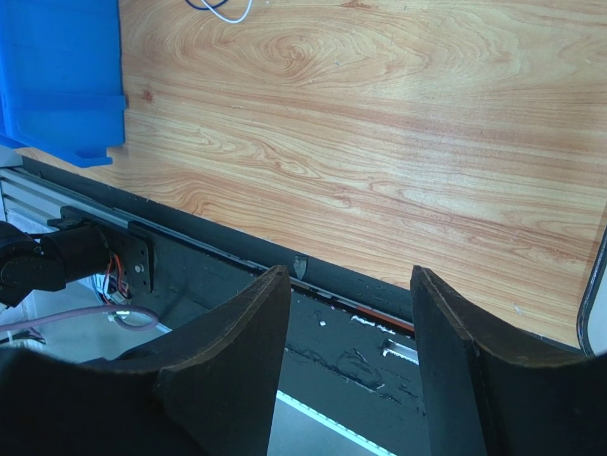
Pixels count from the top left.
[request] Estimate the distance from the camera to the blue bin at (53, 67). In cm, please.
[reply] 37.9
[request] Could you tell me how far to the left or right the blue bin at (53, 67) is from the fingers, in cm? Use signs: + is right.
[reply] -27.9
